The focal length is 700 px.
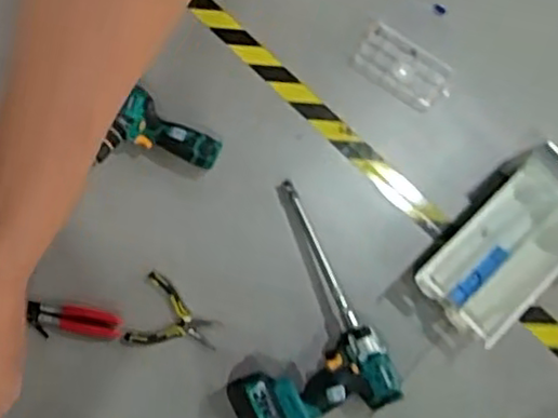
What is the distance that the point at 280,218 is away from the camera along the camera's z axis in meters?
1.23

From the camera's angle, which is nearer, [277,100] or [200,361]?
[200,361]

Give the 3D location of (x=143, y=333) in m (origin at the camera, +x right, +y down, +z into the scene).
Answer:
(-0.218, 0.199, 1.092)

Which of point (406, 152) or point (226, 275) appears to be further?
point (406, 152)

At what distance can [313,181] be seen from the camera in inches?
49.79

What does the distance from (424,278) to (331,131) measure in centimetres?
30.9

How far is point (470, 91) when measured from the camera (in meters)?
1.41

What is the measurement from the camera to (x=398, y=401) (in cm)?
110.6

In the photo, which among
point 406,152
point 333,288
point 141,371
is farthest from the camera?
point 406,152

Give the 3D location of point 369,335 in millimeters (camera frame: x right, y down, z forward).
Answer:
(124, 194, 1131)

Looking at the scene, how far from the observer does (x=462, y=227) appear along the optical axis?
4.161 ft

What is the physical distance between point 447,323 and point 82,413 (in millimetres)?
591

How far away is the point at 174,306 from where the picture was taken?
1.12 metres

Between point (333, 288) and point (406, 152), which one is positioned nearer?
point (333, 288)

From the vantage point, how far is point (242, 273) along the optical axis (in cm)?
116.6

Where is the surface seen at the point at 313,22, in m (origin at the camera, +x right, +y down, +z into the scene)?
(0.050, -0.345, 1.360)

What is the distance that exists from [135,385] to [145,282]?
0.17 metres

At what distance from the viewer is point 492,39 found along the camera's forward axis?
1465mm

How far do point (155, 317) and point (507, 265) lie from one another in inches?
22.21

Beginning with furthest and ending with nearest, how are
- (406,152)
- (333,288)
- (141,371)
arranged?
(406,152)
(333,288)
(141,371)

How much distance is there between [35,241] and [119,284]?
2.618 ft

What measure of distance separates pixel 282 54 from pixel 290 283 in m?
0.44

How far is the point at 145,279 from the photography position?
3.688ft
